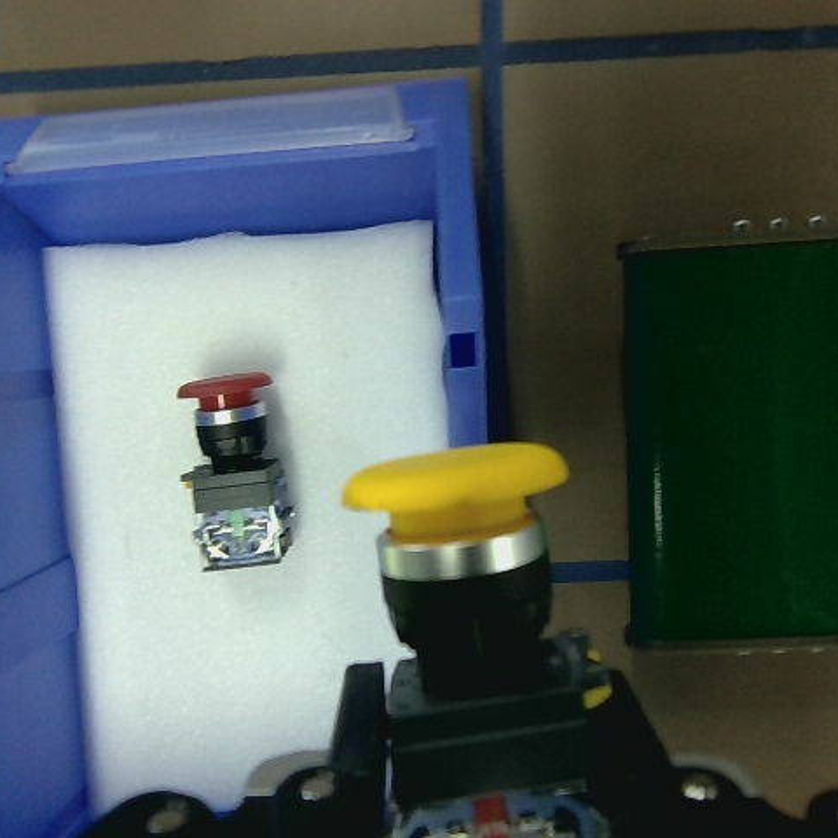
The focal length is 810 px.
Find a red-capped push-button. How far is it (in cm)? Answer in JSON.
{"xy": [226, 391], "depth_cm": 32.5}
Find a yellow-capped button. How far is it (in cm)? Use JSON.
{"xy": [458, 493], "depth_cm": 13.6}
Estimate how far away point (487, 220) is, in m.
0.371
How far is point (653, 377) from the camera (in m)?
0.324
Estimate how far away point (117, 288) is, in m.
0.347
